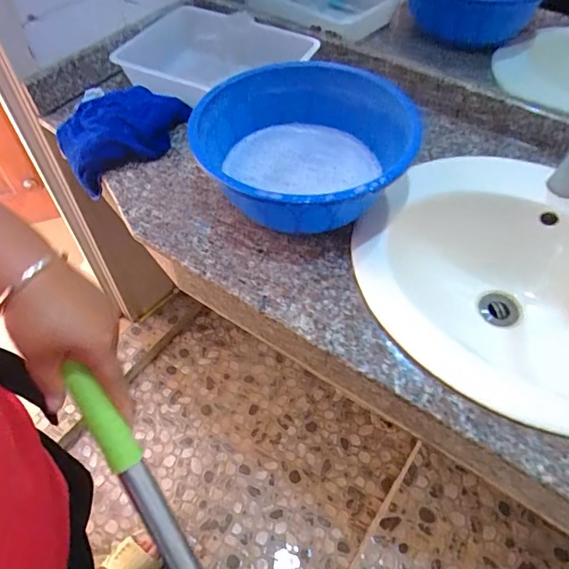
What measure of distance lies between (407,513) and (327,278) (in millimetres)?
621

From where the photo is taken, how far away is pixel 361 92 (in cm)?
68.8

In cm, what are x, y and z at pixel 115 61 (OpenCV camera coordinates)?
(-28.6, -37.8, 78.5)

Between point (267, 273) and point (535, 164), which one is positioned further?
point (535, 164)

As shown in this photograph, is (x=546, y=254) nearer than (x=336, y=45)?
Yes

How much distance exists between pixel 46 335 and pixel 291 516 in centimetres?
93.2

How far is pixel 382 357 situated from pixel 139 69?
61.0 centimetres

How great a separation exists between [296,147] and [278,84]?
99 mm

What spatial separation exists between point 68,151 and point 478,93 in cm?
66.5

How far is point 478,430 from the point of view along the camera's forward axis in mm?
496

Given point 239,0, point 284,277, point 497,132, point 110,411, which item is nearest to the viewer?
point 110,411

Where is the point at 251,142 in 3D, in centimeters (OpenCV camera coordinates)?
(-5.2, -22.1, 72.4)

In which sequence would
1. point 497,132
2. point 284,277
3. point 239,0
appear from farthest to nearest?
point 239,0, point 497,132, point 284,277

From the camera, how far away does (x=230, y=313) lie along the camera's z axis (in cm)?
67.9

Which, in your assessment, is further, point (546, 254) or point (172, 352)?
point (172, 352)

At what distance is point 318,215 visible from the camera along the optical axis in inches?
22.47

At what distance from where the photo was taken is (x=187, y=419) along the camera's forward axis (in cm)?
120.7

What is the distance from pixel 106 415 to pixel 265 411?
2.892 feet

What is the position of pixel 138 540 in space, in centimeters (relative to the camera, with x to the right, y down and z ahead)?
(-32.5, 57.1, 103.5)

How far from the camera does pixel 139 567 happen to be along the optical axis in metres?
1.005

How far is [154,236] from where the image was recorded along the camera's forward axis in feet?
2.144

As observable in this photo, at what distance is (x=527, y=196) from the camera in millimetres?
710

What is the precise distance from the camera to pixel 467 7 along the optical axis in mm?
941
